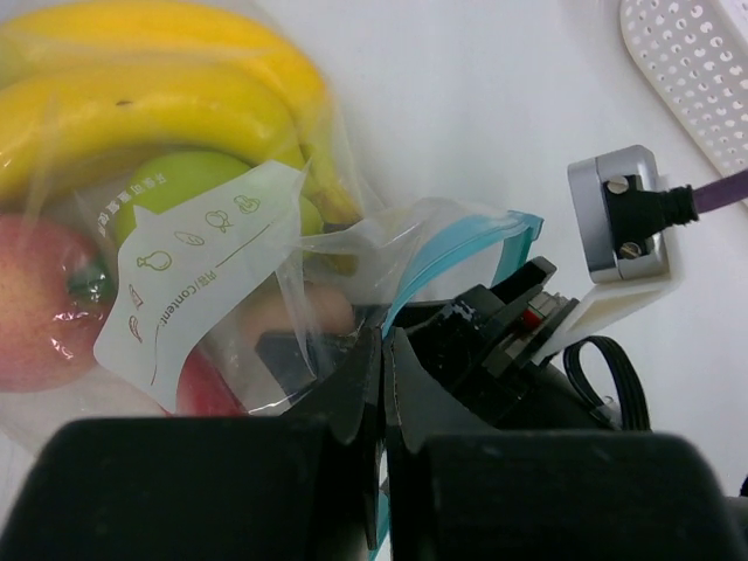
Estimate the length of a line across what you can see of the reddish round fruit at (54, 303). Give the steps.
Actual size ≈ 7.1 cm
Opposite edges: (54, 224), (54, 386)
Size in pixels = 386 − 224 = 162 px
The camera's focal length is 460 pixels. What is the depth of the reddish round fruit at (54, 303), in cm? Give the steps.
Depth = focal length × actual size ÷ size in pixels = 460 × 7.1 ÷ 162 = 20.2 cm
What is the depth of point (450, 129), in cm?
29.8
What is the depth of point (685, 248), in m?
0.355
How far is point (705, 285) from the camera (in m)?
0.358
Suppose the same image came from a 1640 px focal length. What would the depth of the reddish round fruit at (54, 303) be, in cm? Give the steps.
Depth = focal length × actual size ÷ size in pixels = 1640 × 7.1 ÷ 162 = 71.9 cm
